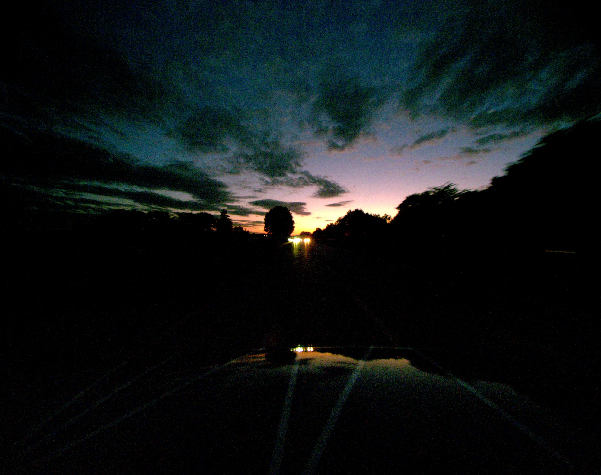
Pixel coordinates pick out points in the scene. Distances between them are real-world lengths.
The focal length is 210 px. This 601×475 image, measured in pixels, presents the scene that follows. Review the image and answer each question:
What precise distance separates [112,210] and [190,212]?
66.5ft

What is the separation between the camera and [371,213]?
63848mm

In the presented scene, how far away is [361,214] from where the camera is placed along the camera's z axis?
73283 mm

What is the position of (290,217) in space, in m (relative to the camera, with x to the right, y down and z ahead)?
(-3.71, -7.42, 71.06)

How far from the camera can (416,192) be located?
36.2 m

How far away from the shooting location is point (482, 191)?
40.3 meters

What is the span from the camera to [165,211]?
6807cm

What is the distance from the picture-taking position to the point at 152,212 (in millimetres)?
64551

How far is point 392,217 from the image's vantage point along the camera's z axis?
79871mm

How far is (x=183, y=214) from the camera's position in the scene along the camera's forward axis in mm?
68216

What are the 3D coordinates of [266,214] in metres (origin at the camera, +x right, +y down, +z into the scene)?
(-11.43, -8.12, 67.70)

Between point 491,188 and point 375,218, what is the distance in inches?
972

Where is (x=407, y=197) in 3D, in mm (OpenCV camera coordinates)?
(20491, -8326, 40999)

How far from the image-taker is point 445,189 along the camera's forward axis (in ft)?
96.2

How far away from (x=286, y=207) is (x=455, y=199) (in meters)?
48.5
